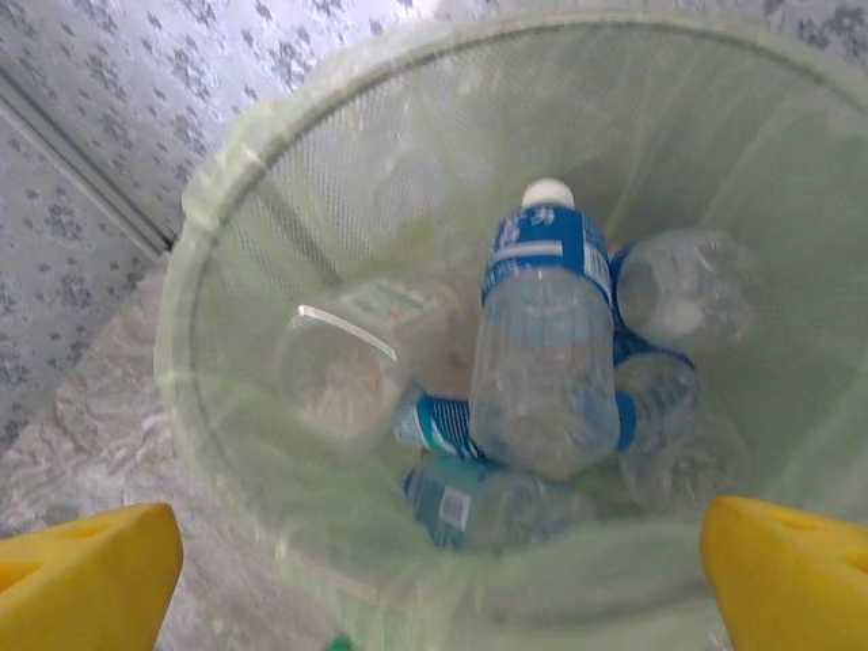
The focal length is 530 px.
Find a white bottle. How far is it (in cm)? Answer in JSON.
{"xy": [544, 414], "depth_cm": 22.6}
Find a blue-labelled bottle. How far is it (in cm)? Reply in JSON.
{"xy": [685, 457], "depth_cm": 25.3}
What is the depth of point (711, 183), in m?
0.250
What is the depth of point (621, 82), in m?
0.256
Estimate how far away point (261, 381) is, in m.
0.218
